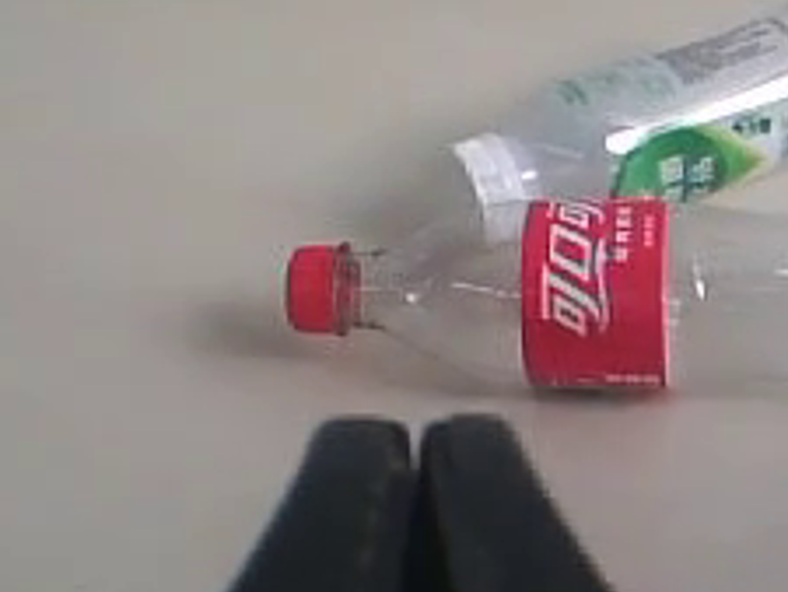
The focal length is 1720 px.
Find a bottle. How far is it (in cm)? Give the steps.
Position in the image: (625, 292)
Edges: (667, 384), (669, 208)
Size in the image = √((669 - 667)² + (384 - 208)²) = 176 px
Physical size ≈ 5.7 cm
Distance from the camera = focal length × physical size / size in the image = 1720 × 5.7 / 176 = 55.7 cm
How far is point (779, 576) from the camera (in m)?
0.506
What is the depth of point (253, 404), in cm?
59.7
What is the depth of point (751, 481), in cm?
53.9
